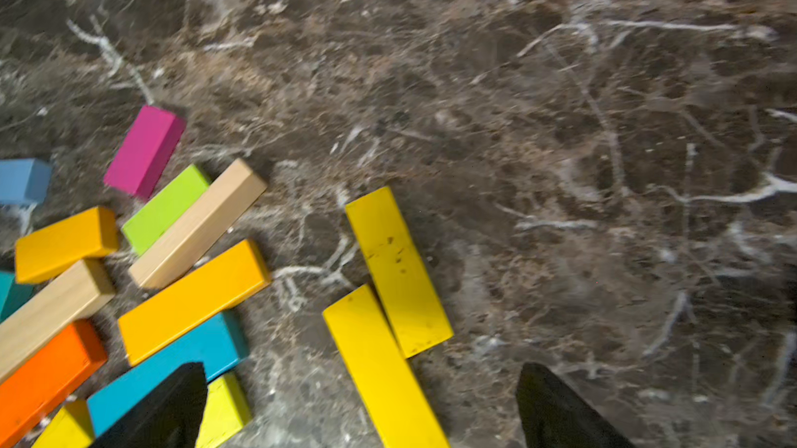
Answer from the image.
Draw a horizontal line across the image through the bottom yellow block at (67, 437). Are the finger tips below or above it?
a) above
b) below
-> a) above
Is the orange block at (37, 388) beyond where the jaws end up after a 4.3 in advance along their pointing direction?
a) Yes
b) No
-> b) No
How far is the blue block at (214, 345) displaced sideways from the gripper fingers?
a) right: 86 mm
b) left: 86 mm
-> b) left: 86 mm
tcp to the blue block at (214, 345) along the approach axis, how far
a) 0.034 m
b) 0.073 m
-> b) 0.073 m
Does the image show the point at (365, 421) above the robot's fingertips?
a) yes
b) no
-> b) no
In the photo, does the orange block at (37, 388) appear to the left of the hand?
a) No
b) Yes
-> b) Yes
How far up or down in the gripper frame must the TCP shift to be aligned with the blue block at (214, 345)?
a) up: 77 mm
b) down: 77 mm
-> b) down: 77 mm
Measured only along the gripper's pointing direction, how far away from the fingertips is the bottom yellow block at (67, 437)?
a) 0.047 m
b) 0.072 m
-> a) 0.047 m
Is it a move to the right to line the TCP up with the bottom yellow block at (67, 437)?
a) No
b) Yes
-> a) No
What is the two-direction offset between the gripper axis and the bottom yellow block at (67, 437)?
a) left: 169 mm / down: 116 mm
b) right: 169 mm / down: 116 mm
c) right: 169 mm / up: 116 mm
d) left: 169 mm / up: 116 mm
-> a) left: 169 mm / down: 116 mm
